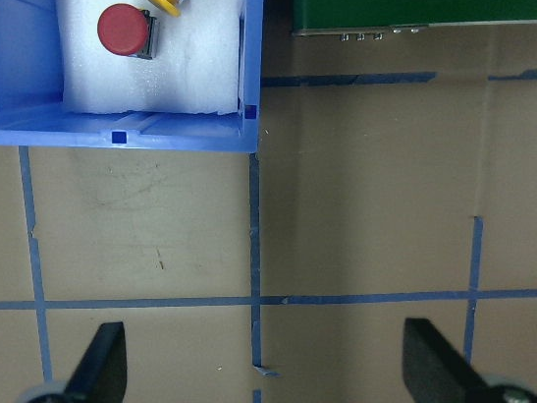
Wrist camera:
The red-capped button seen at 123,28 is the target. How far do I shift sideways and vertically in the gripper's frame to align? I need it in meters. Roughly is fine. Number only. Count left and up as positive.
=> [0.09, 0.14]
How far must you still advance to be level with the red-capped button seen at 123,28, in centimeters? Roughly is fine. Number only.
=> 20
